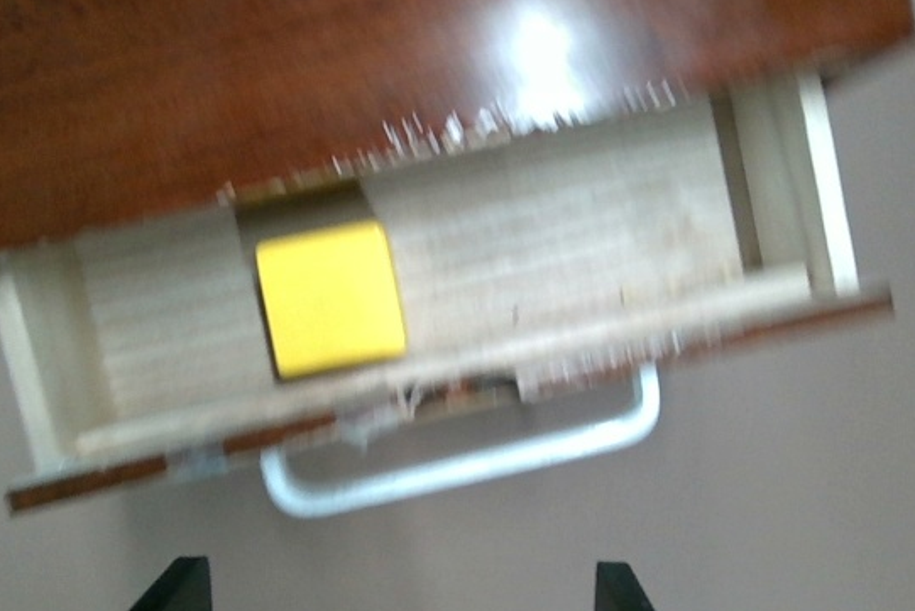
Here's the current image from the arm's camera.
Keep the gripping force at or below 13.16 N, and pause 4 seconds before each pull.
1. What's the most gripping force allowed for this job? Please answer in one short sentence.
The gripping force may be at most 13.16 N.
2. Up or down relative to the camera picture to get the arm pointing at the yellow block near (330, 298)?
Up
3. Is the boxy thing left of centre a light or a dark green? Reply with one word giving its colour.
Yellow
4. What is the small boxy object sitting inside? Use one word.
Drawer
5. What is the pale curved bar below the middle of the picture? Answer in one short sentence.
It is a handle for pulling.
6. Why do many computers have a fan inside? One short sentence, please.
The fan moves air to keep the parts from overheating.
